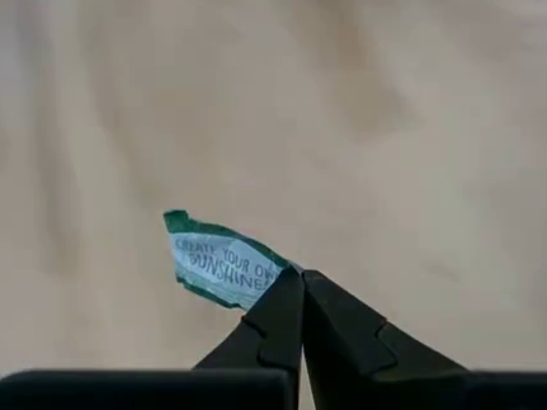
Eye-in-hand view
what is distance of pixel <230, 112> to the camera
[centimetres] Roughly 28.6 centimetres.
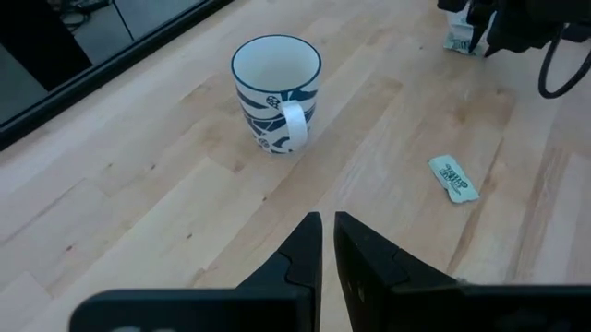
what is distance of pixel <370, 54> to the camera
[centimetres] Roughly 46.0 centimetres.
